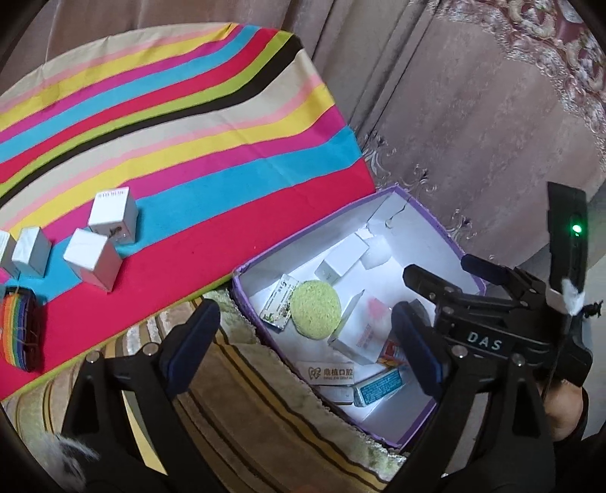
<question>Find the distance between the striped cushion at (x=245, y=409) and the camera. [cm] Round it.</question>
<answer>10 centimeters</answer>
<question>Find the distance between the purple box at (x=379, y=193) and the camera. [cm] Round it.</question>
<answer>33 centimeters</answer>
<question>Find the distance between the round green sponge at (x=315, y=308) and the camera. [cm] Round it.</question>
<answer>29 centimeters</answer>
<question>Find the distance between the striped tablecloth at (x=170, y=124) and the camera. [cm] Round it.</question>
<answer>31 centimeters</answer>
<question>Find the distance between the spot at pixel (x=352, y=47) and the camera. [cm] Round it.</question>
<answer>59 centimeters</answer>
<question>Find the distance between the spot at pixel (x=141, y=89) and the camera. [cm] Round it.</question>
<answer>33 centimeters</answer>
